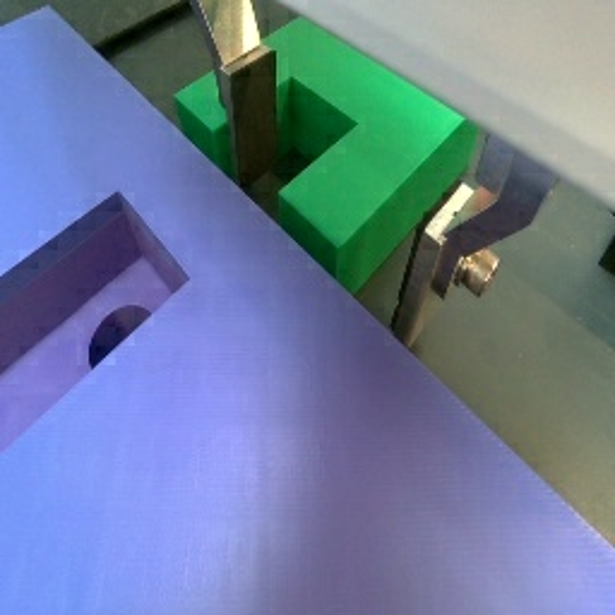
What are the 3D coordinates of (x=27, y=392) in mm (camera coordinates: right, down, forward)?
(-72, 16, 98)

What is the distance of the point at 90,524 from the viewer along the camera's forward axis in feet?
0.209

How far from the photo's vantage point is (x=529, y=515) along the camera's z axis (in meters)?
0.063

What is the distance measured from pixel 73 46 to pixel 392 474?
15.5cm

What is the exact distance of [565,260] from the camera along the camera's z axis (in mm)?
159

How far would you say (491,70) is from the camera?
6.1 centimetres

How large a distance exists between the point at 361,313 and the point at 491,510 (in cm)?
3.7

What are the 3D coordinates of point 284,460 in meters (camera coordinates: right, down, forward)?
(-0.003, 0.020, 0.068)

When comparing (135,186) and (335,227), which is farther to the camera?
(335,227)

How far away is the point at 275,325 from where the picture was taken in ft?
0.266

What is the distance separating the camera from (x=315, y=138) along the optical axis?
18.0 cm

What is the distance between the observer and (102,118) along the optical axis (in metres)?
0.117

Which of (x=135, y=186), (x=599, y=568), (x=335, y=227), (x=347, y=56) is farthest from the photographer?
(x=347, y=56)

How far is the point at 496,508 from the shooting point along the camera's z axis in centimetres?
6.4

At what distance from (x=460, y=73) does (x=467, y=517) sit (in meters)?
0.057

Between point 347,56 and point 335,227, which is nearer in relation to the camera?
point 335,227

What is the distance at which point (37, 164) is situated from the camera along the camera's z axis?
0.107 metres

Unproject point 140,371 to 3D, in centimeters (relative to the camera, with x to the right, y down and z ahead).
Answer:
(-3.3, 0.9, 7.7)

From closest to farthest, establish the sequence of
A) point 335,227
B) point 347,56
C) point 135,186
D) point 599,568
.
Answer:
point 599,568 < point 135,186 < point 335,227 < point 347,56

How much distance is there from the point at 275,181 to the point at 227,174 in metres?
0.026

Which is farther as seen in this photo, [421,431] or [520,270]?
[520,270]

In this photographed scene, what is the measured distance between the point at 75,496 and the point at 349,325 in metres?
0.057

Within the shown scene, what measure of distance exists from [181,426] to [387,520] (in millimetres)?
40
